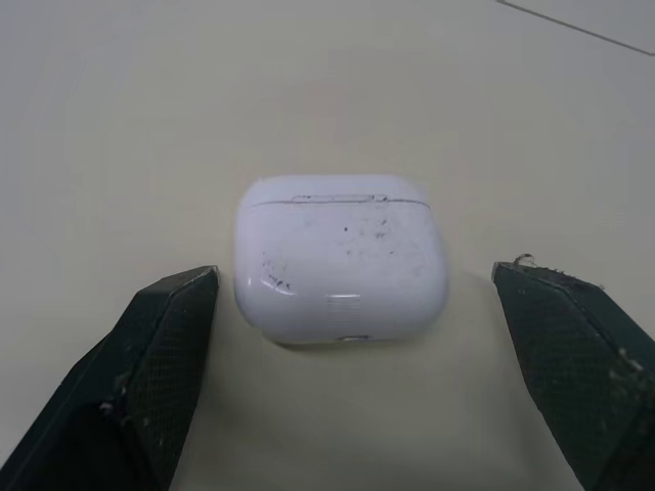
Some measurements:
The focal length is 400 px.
Prompt: Verify: width of the earbud case at 342,258 > 10 cm?
Response: No

Prompt: What's the range from the camera to the earbud case at 342,258, in centimeters? A rough figure will do.
Response: 8

